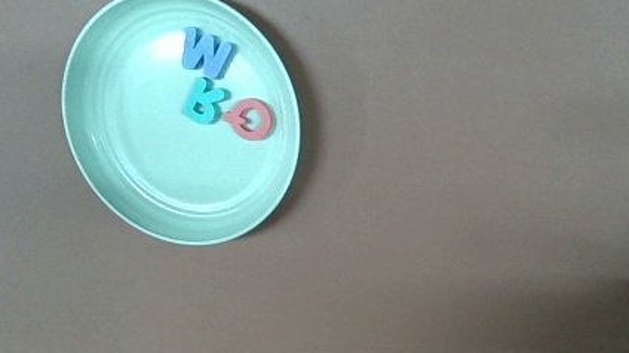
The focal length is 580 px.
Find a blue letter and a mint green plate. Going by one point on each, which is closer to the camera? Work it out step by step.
Blue letter: pixel (202, 49), depth ≈ 43.9 cm
Mint green plate: pixel (186, 181), depth ≈ 48.4 cm
Depths: 43.9 < 48.4
Closer: blue letter
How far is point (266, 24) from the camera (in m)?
0.434
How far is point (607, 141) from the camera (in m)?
0.418
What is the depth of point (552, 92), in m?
0.413
